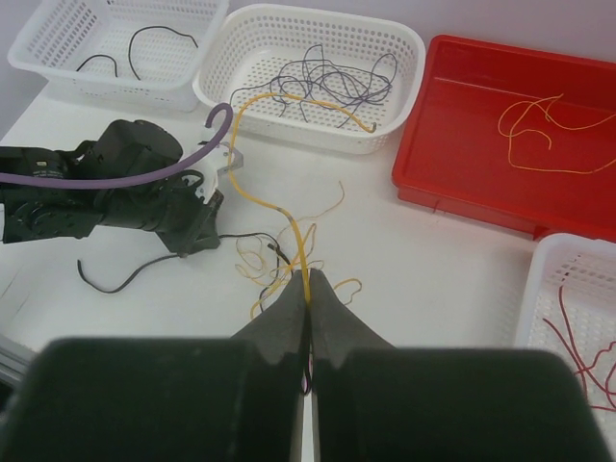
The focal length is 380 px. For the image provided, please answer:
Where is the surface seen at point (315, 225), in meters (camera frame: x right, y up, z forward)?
(0.010, 0.016, 0.580)

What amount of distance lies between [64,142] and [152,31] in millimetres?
297

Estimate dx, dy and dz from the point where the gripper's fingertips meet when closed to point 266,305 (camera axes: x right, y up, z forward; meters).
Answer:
(-0.060, -0.082, 0.390)

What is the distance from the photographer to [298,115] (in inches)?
25.89

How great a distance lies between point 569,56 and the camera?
1.893ft

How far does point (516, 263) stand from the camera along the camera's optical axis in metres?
0.53

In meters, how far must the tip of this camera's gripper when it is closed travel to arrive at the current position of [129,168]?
0.28

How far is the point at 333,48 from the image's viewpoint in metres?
0.68

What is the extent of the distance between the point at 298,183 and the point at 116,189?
29.7 cm

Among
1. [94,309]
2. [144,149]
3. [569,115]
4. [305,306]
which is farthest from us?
[569,115]

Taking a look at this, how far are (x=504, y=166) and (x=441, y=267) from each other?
20.0 centimetres

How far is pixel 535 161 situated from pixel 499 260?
0.594ft

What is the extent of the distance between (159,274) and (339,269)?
27.4 centimetres

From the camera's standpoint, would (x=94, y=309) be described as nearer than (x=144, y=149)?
No

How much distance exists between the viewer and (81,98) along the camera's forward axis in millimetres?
724

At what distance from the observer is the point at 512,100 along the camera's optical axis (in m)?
0.63

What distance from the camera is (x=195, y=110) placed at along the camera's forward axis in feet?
2.26

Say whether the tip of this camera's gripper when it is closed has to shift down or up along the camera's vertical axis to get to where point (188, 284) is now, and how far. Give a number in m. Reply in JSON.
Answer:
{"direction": "down", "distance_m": 0.055}

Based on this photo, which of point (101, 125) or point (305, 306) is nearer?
point (305, 306)

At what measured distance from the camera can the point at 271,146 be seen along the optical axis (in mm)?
644

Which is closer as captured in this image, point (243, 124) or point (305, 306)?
point (305, 306)

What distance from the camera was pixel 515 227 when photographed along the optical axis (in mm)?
536

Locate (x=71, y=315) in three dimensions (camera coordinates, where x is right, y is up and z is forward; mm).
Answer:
(-357, -119, 559)

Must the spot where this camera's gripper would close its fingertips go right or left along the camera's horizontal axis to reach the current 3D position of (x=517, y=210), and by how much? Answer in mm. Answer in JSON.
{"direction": "right", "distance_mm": 270}

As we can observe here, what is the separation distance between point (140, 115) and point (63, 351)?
2.507ft

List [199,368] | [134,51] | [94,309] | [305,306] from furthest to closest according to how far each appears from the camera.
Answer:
[134,51] > [94,309] > [305,306] > [199,368]

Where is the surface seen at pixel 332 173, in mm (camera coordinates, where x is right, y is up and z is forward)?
(38, 101, 612)
